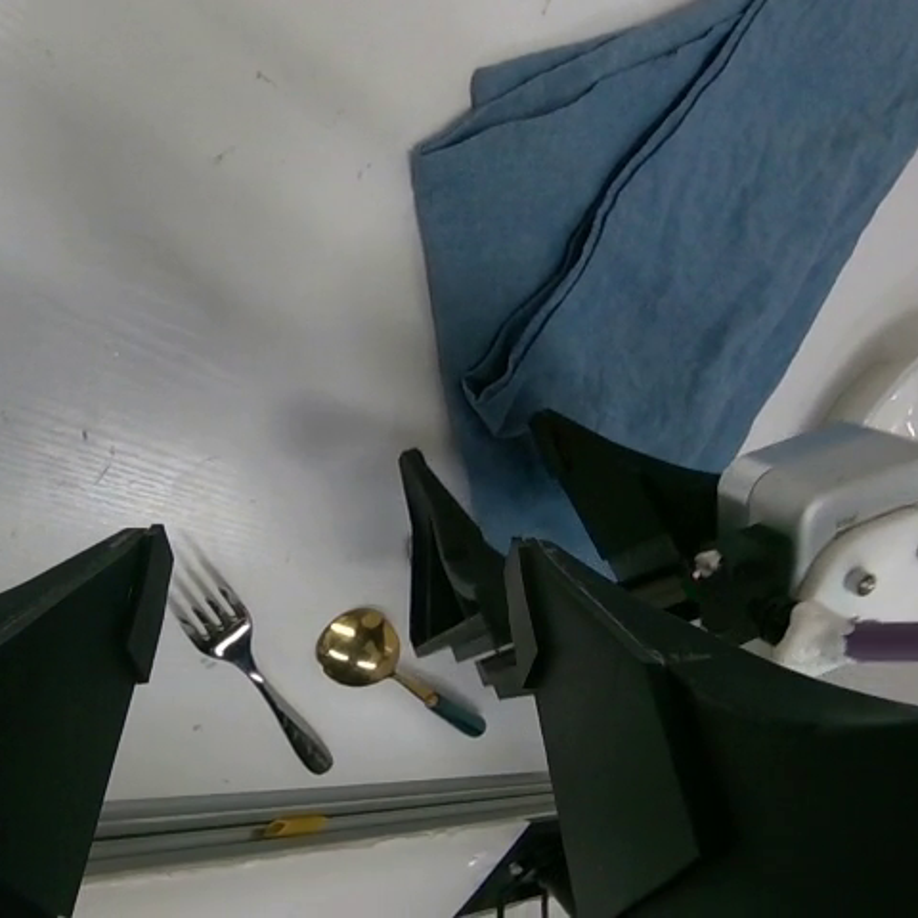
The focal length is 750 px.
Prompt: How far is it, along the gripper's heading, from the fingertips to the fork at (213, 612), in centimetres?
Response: 7.3 cm

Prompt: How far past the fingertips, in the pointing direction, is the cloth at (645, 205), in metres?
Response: 0.208 m

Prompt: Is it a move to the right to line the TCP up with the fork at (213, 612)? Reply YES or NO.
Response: NO

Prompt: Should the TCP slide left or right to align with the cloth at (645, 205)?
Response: right

